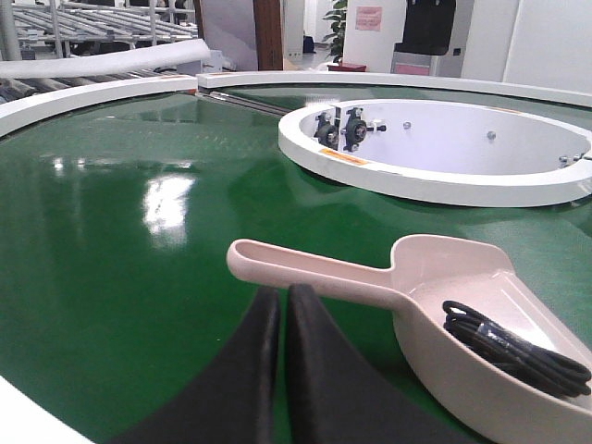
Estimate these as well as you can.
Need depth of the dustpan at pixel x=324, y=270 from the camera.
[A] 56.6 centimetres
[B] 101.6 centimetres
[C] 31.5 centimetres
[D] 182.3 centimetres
[C] 31.5 centimetres
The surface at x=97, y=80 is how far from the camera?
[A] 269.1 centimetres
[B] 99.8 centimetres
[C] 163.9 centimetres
[C] 163.9 centimetres
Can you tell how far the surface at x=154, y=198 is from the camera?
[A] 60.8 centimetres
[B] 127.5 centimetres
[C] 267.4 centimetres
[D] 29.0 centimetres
[A] 60.8 centimetres
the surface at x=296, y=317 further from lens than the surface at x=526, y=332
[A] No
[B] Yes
[A] No
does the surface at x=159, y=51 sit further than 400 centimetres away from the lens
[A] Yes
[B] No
[B] No
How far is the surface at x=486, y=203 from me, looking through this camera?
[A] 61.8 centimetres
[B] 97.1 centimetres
[A] 61.8 centimetres
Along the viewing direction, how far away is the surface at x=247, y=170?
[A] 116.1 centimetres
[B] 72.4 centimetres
[B] 72.4 centimetres
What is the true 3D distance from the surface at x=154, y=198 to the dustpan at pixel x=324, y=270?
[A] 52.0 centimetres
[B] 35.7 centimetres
[B] 35.7 centimetres
